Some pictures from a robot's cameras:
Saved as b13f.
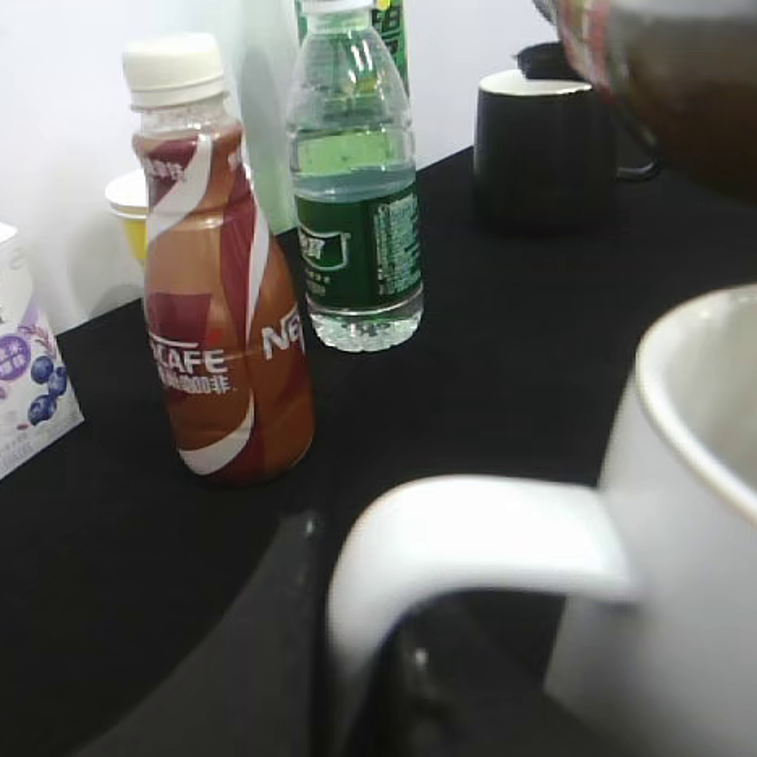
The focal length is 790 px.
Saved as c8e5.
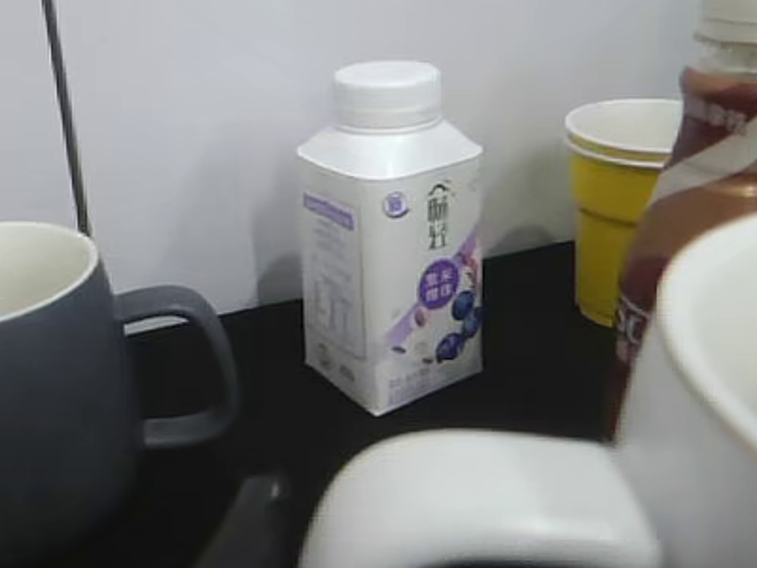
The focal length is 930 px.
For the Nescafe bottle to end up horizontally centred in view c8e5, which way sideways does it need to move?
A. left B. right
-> A. left
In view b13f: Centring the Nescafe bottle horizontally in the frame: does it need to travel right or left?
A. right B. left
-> A. right
